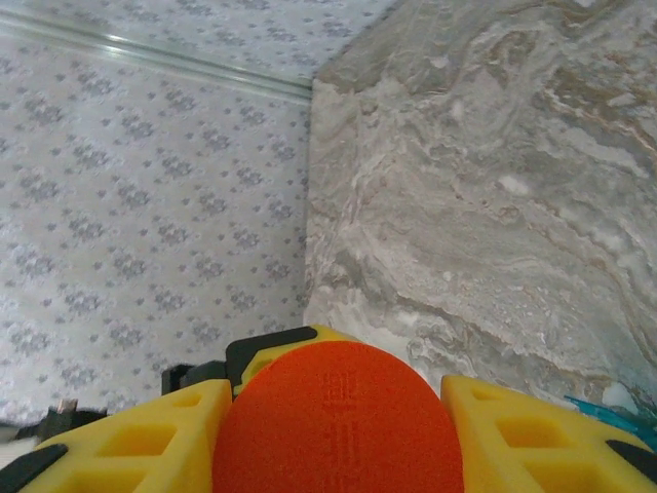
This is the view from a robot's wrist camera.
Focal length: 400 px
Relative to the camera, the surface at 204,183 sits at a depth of 716 millimeters.
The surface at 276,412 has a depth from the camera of 76 millimeters.
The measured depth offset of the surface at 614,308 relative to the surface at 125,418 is 202 millimeters.
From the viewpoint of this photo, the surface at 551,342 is 312 millimeters away.
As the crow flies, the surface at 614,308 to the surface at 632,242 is 47 millimeters.
